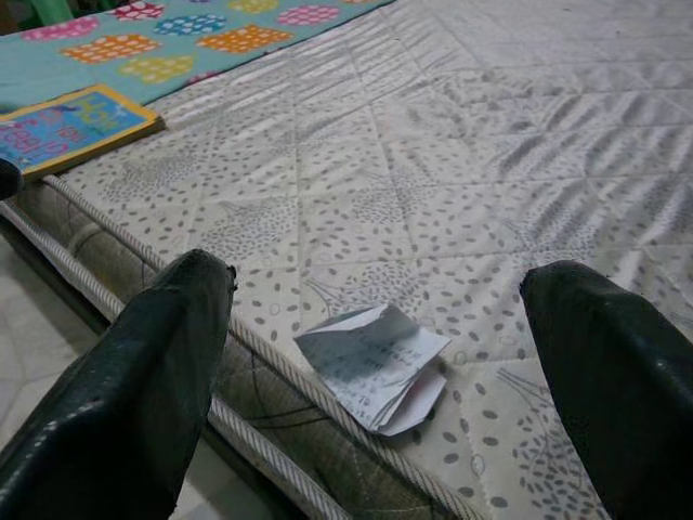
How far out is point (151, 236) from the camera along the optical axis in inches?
16.27

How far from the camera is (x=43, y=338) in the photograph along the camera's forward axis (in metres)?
0.844

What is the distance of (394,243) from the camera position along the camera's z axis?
391 millimetres

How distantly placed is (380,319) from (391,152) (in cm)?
27.7

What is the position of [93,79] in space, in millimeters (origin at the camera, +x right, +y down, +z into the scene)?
(-396, -279, 690)

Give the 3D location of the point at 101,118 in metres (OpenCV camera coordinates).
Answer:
(-0.320, -0.182, 0.575)

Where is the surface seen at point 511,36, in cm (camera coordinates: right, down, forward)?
(28.9, -38.6, 76.6)

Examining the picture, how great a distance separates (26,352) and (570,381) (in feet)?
3.240

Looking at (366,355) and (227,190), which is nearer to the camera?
(366,355)

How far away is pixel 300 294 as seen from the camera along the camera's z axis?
0.352 meters

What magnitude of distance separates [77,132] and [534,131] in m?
0.561

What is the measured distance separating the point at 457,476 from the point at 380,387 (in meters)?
0.065

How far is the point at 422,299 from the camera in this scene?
13.52 inches

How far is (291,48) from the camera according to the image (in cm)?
76.6

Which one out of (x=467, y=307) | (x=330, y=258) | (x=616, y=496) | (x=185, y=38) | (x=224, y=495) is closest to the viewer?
(x=616, y=496)

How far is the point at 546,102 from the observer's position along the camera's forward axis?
0.579 metres

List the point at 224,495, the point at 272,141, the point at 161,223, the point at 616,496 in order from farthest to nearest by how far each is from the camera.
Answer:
the point at 224,495 > the point at 272,141 > the point at 161,223 > the point at 616,496

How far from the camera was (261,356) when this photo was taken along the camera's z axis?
31.7 cm

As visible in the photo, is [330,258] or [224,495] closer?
[330,258]

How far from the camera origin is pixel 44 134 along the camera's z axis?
21.43 inches

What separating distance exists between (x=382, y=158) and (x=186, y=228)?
8.69 inches

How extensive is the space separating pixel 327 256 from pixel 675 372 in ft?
1.073

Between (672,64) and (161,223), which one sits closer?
(161,223)
